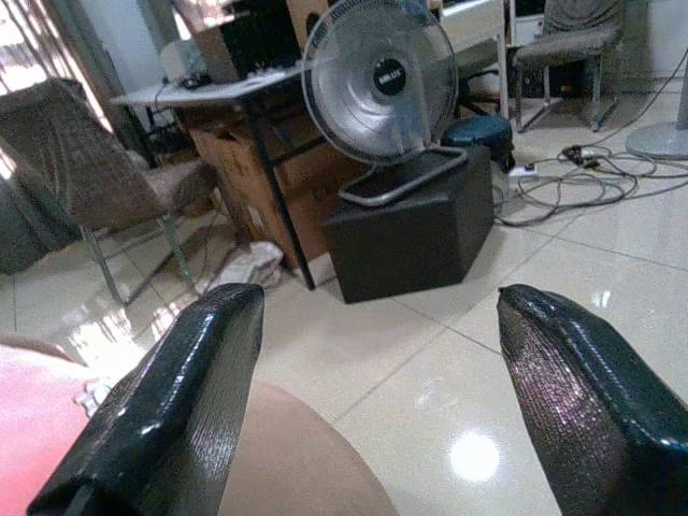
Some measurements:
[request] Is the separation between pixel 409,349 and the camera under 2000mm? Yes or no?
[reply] yes
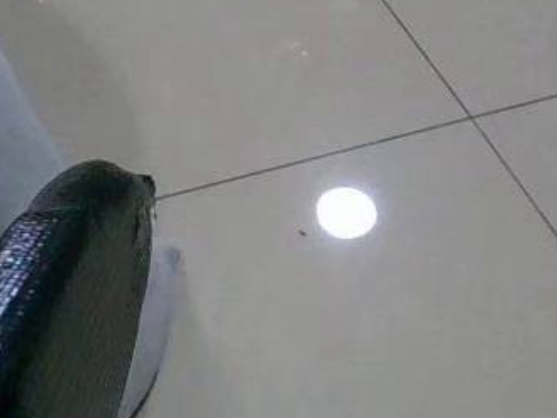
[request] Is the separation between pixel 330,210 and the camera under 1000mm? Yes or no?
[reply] yes
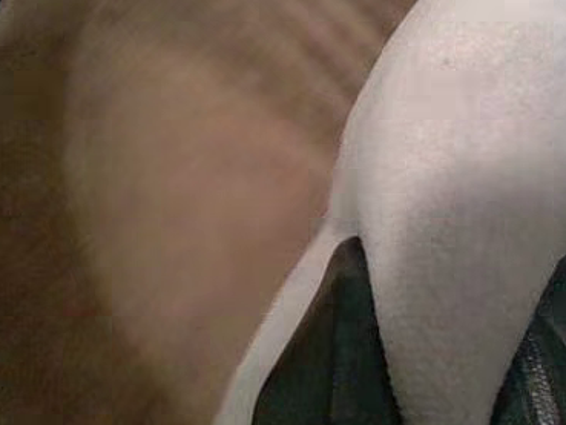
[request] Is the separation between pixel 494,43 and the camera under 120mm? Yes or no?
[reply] yes
